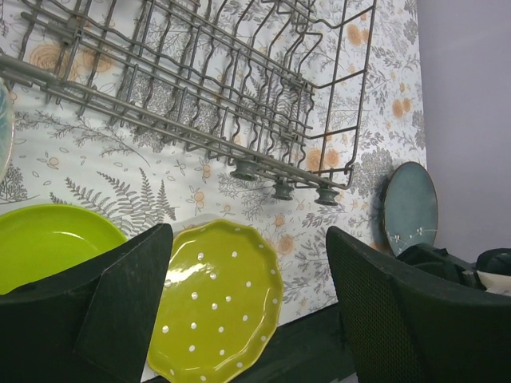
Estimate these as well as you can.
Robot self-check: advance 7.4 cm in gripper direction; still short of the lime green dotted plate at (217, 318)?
No.
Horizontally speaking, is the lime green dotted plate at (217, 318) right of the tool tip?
No.
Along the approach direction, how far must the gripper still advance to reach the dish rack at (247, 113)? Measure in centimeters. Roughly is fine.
28 cm.
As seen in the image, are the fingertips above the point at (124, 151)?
No.
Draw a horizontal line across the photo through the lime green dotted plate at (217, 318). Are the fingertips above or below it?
Above.
